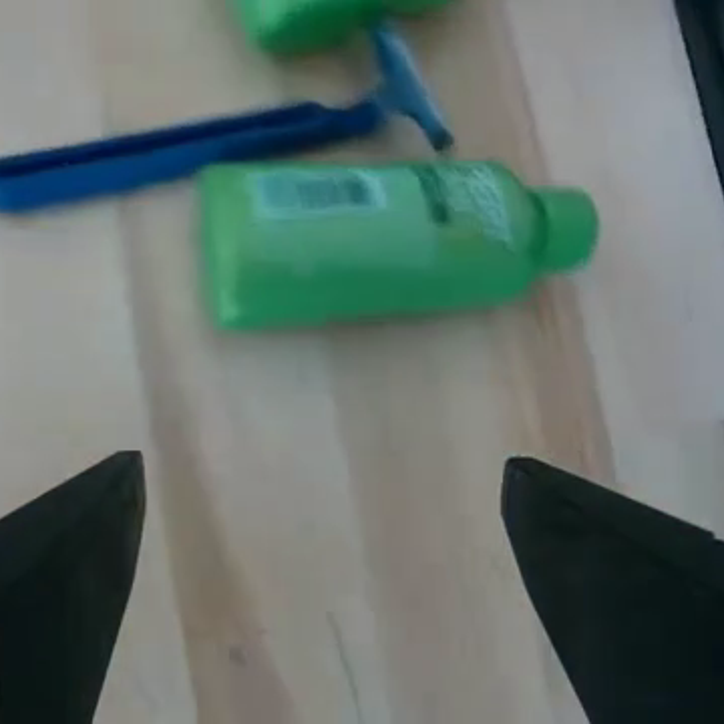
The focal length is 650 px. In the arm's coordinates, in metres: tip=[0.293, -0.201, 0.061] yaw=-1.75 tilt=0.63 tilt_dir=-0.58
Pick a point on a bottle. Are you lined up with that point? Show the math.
Bottle: pixel (338, 242)
Spot straight below the gripper: (251, 494)
Error right in the picture: about 0.012 m
Error up in the picture: about 0.053 m
Picture right, in the arm's axes = (cos(yaw), sin(yaw)) = (cos(-1.75), sin(-1.75)) = (-0.178, -0.984)
Picture up, in the arm's axes = (-sin(yaw), cos(yaw)) = (0.984, -0.178)
Move = error right * picture right + error up * picture up = 0.012 * (-0.178, -0.984) + 0.053 * (0.984, -0.178) = (0.050, -0.021) m
New position = tip + move = (0.293, -0.201) + (0.050, -0.021) = (0.343, -0.222) m
Distance to move = sqrt(0.050^2 + (-0.021)^2) = 0.054 m
Lined up (within 0.02 m)? 0.054 >= 0.02, so no
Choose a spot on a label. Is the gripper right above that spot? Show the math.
Label: pixel (294, 194)
Spot straight below the gripper: (251, 494)
Error right in the picture: about 0.002 m
Error up in the picture: about 0.063 m
Picture right, in the arm's axes = (cos(yaw), sin(yaw)) = (cos(-1.75), sin(-1.75)) = (-0.178, -0.984)
Picture up, in the arm's axes = (-sin(yaw), cos(yaw)) = (0.984, -0.178)
Move = error right * picture right + error up * picture up = 0.002 * (-0.178, -0.984) + 0.063 * (0.984, -0.178) = (0.062, -0.013) m
New position = tip + move = (0.293, -0.201) + (0.062, -0.013) = (0.355, -0.214) m
Distance to move = sqrt(0.062^2 + (-0.013)^2) = 0.063 m
Lined up (within 0.02 m)? 0.063 >= 0.02, so no
